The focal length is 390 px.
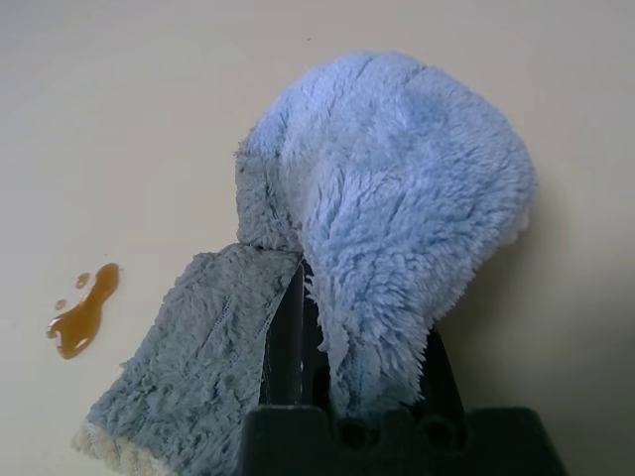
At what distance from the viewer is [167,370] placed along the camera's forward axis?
0.342ft

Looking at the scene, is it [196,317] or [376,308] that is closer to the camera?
[376,308]

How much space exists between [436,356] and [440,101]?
0.06 m

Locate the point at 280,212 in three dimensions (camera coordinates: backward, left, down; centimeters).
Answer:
(-11.0, 0.9, -0.7)

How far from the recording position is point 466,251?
0.08 m

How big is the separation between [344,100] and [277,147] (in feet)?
0.07

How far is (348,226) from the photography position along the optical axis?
0.251ft

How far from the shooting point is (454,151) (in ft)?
0.27

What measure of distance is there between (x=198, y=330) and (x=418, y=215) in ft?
0.22

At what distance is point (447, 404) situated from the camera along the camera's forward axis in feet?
0.23

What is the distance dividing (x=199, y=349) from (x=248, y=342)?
0.54 inches

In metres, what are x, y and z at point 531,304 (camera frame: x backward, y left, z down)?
(-0.114, -0.064, 0.020)

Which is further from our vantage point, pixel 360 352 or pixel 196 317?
pixel 196 317

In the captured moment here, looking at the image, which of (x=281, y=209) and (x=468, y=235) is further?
(x=281, y=209)

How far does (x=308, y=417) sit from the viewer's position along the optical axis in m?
0.06

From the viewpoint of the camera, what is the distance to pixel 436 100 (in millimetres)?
89

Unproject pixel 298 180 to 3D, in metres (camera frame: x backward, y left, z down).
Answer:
(-0.096, 0.003, -0.014)

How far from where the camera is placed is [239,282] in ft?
0.36

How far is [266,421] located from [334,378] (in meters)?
0.02

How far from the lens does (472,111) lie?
8.7 cm

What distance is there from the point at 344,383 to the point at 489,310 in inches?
2.56
